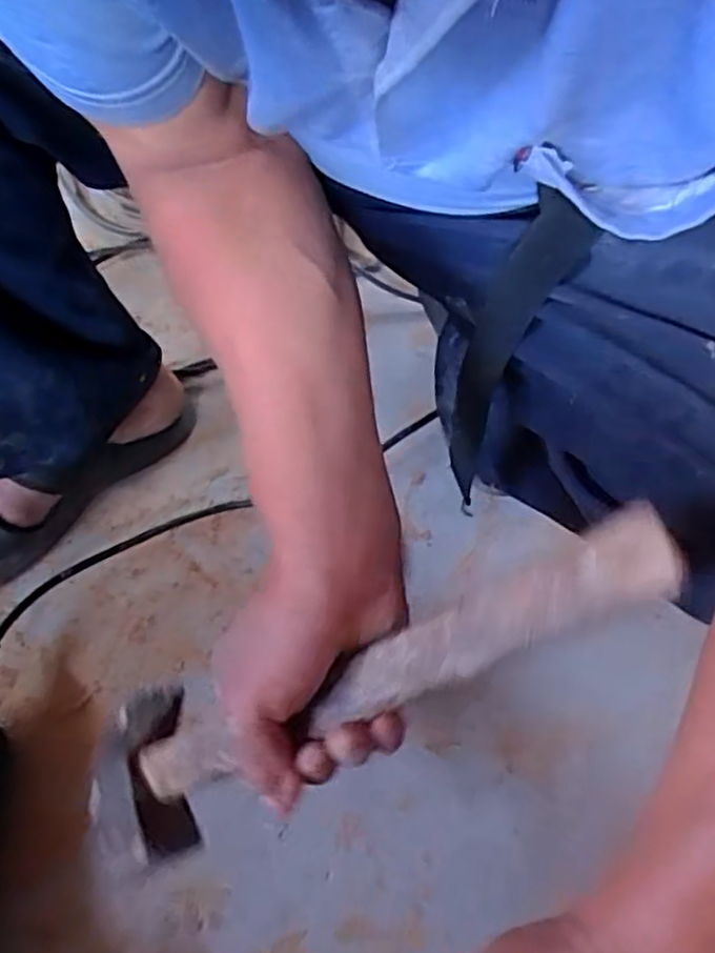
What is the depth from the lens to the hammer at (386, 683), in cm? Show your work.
Edges: (88, 810), (658, 512)
Physical size across the line of sight ≈ 29.7 cm
Size in the image = √((658 - 88)² + (810 - 512)²) = 643 px
Focal length ≈ 740 px
Distance = focal length × physical size / size in the image = 740 × 29.7 / 643 = 34.2 cm
